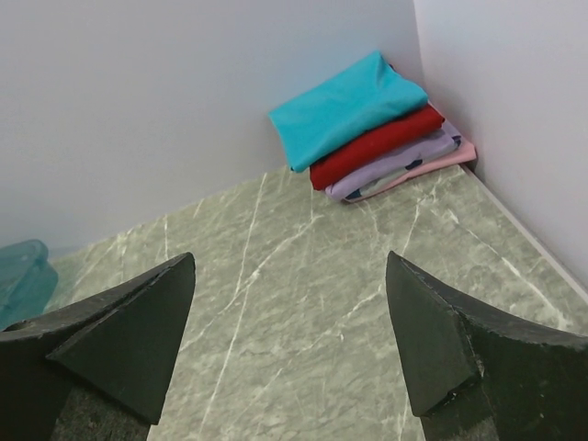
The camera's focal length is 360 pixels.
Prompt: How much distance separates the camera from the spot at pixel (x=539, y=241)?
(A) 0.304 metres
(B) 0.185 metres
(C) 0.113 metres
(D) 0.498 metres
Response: D

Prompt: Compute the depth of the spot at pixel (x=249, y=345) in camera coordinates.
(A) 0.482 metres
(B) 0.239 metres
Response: A

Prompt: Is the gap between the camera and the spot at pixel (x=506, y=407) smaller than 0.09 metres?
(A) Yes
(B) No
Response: A

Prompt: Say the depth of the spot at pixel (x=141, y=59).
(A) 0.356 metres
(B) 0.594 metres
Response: B

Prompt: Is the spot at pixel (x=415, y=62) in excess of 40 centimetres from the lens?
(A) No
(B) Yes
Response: B

